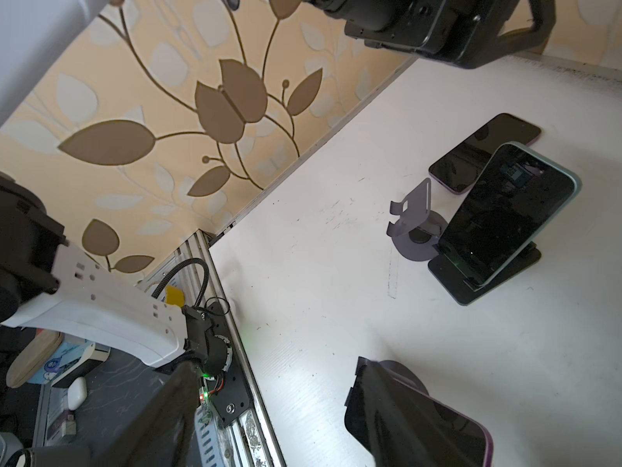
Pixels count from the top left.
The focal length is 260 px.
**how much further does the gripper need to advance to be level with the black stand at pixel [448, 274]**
24 centimetres from the fingertips.

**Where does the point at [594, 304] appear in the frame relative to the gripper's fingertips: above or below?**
The point at [594, 304] appears above the gripper's fingertips in the frame.

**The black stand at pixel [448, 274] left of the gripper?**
no

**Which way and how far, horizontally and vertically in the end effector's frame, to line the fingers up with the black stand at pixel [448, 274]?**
You'd move 24 centimetres to the right and 13 centimetres down.

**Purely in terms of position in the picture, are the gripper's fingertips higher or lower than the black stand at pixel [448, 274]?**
The gripper's fingertips are lower in the picture.

